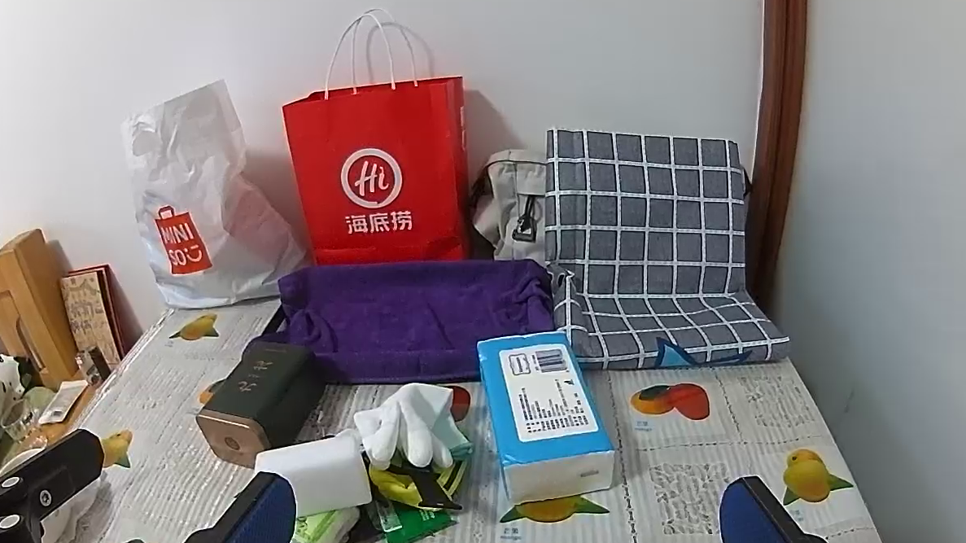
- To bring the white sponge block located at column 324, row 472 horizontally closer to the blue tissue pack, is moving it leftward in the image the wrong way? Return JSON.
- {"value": "yes"}
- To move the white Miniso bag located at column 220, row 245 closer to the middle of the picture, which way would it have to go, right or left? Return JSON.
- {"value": "right"}
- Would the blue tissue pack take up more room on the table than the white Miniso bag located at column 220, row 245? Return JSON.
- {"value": "no"}
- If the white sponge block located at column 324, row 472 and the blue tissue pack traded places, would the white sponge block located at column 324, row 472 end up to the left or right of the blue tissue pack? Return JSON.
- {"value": "right"}
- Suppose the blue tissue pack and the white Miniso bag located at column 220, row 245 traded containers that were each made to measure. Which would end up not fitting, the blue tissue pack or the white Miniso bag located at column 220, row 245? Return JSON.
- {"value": "the white Miniso bag"}
